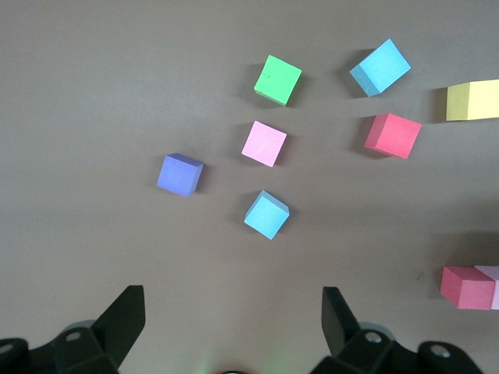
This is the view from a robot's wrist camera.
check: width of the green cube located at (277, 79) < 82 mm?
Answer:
Yes.
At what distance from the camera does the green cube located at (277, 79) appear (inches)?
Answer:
~19.6 in.
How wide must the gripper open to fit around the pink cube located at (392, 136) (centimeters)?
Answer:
~7.5 cm.
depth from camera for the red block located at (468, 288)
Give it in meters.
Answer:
~0.558 m.
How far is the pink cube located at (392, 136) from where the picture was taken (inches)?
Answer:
~20.0 in.
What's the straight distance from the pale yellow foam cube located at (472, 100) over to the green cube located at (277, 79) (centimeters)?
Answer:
~31.7 cm.
